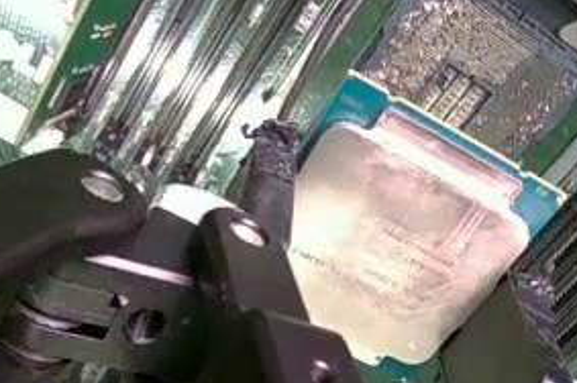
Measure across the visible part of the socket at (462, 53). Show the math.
Physical size ~ 5.2 cm
Opposite edges: (396, 5), (559, 123)
Apparent size = sqrt((559 - 396)**2 + (123 - 5)**2) = 201 px
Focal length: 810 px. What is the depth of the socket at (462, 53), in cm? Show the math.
Depth = focal length * physical size / apparent size = 810 * 5.2 / 201 = 21.0 cm
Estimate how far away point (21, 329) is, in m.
0.097
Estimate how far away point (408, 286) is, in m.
0.150
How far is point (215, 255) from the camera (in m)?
0.104
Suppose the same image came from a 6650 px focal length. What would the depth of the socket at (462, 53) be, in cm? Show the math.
Depth = focal length * physical size / apparent size = 6650 * 5.2 / 201 = 172.0 cm
